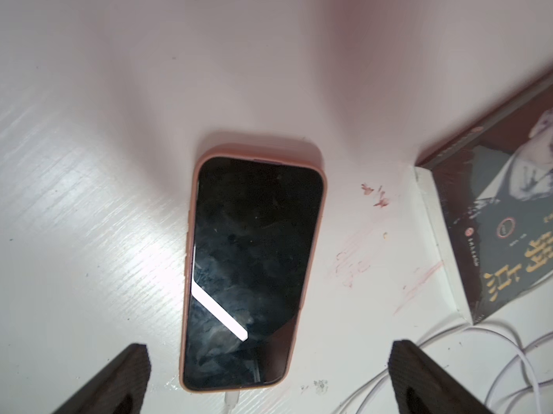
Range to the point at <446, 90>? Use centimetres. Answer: 16.3 centimetres, roughly.
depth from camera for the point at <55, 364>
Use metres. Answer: The depth is 0.151 metres.
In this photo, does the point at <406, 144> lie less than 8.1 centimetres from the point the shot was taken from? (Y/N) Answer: N
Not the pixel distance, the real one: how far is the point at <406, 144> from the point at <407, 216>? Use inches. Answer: About 1.9 inches.
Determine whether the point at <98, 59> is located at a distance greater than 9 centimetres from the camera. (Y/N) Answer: Y
